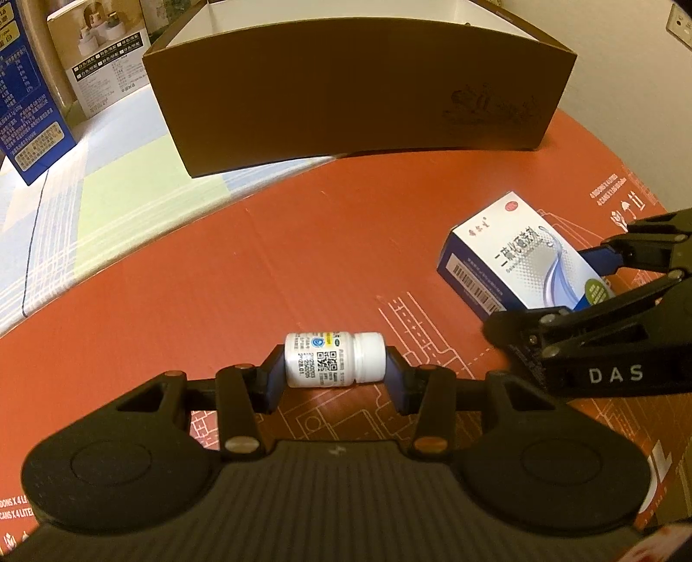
The estimated depth of the small white pill bottle at pixel <333, 359> from the camera is 140 mm.
The large brown cardboard box at pixel <358, 87> is at a depth of 201 mm.
The pale checked cloth at pixel <108, 190> is at a depth of 247 mm.
Measured in 3D, the distance from the small white pill bottle at pixel <333, 359> to the pale checked cloth at pixel <108, 190> is 272 mm.
The depth of the white product carton at pixel <100, 60> is 278 mm.
